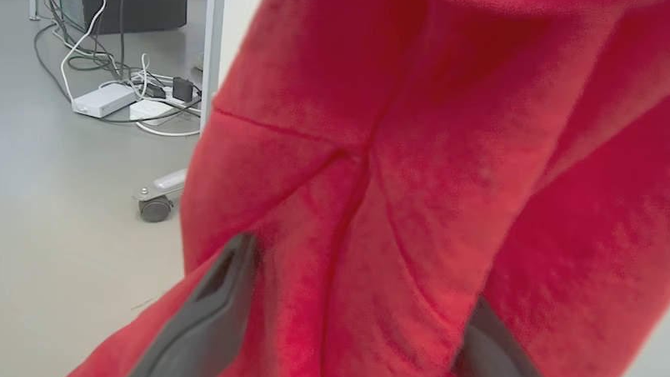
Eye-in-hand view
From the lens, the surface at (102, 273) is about 710 mm away.
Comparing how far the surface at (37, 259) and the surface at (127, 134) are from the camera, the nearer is the surface at (37, 259).
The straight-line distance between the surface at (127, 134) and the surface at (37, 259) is 504 mm.
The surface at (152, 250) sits 781 mm from the camera.
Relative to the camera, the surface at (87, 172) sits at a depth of 948 mm.
